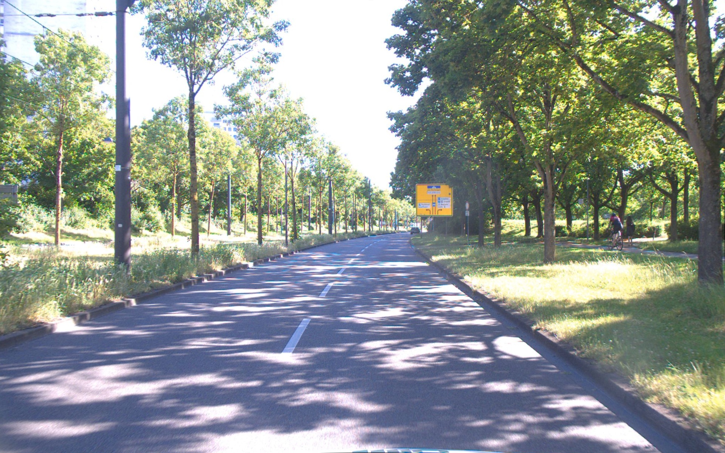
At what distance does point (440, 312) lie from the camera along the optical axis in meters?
10.8

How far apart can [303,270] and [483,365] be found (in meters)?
13.9

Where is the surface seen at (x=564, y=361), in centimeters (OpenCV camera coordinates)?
(224, 151, 695)

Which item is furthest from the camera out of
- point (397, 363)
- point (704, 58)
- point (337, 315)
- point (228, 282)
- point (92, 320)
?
point (228, 282)

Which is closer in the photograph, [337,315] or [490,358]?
[490,358]

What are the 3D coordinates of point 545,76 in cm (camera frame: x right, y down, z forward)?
(455, -359, 1562)

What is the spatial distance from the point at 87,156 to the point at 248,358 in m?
49.9

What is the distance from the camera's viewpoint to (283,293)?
43.5ft

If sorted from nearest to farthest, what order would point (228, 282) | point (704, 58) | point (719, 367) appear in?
point (719, 367)
point (704, 58)
point (228, 282)

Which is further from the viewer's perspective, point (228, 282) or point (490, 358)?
point (228, 282)

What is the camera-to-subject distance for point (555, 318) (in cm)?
875

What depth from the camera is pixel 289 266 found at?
2210 centimetres

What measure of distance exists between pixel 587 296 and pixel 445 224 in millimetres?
57442

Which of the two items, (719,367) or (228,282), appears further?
(228,282)

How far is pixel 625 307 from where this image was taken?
9789mm

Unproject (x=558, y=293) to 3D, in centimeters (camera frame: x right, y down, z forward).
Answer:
(374, 132, 1201)

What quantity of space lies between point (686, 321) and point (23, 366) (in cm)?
829

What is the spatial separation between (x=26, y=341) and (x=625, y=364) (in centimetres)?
697

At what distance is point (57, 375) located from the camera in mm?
6084

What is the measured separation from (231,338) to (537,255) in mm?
17884

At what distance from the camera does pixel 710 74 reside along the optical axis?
11.0 m

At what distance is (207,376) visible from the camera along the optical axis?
6192 mm

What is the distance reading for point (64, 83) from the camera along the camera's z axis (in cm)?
2718
